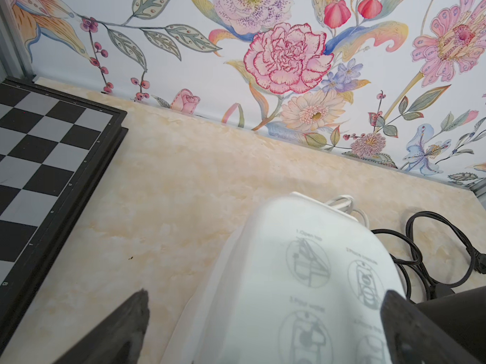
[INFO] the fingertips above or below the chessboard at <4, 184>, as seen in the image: below
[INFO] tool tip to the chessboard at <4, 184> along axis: 162 millimetres
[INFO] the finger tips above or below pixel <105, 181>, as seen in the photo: below
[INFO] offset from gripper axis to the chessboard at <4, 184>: 285 millimetres left, 41 millimetres down
